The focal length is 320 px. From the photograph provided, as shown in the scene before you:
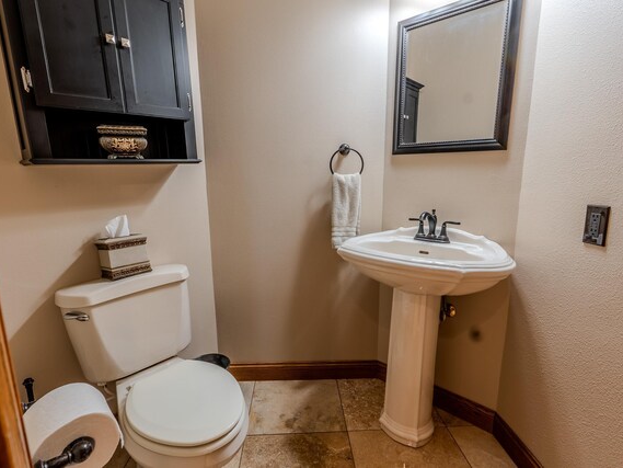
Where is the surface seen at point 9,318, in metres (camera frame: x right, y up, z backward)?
(-1.04, -0.29, -1.08)

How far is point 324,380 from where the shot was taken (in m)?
1.80

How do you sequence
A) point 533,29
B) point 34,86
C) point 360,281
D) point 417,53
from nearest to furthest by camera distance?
point 34,86
point 533,29
point 417,53
point 360,281

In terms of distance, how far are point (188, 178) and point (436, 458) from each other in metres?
1.65

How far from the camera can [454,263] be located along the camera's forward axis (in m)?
1.04

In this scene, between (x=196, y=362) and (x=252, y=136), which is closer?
(x=196, y=362)

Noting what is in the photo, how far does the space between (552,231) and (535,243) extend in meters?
0.09

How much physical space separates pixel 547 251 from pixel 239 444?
122 centimetres

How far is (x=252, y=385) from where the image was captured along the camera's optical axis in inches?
69.9

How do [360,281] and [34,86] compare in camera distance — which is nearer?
[34,86]

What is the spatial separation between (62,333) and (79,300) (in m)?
0.24

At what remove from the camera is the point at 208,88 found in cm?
153

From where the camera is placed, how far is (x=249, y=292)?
1.72m

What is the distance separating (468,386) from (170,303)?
142 centimetres

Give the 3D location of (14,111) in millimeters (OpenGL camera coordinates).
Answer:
(-959, 396, -1014)

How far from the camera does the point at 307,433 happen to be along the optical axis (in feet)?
4.73

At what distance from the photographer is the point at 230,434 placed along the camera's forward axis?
3.16ft

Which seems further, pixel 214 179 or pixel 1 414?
pixel 214 179

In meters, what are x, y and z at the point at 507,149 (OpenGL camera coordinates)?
(0.77, 0.33, -1.26)

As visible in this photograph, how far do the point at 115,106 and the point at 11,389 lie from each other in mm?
1062

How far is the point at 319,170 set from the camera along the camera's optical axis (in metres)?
1.61

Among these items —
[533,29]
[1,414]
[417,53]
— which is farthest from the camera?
[417,53]

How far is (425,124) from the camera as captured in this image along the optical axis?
1.46 m
